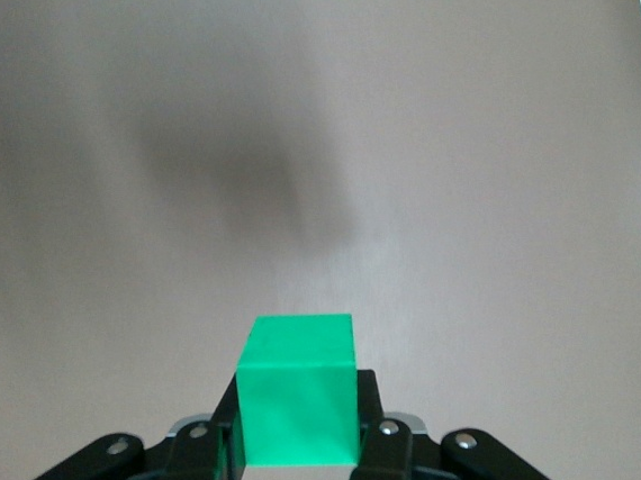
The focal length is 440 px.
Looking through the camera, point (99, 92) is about 0.30m away.
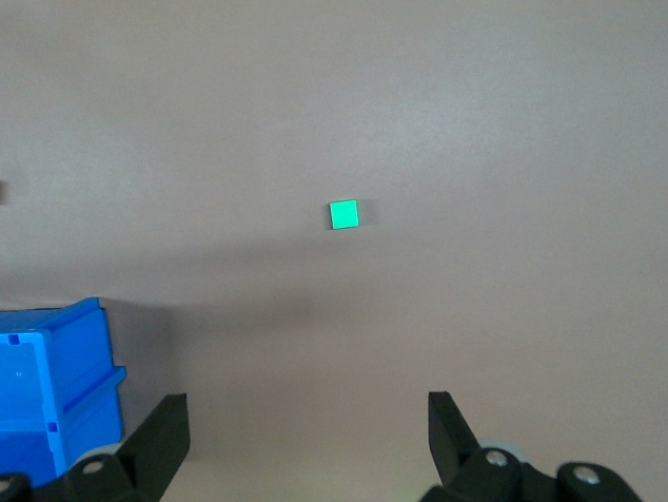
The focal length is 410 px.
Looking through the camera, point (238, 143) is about 0.57m away.
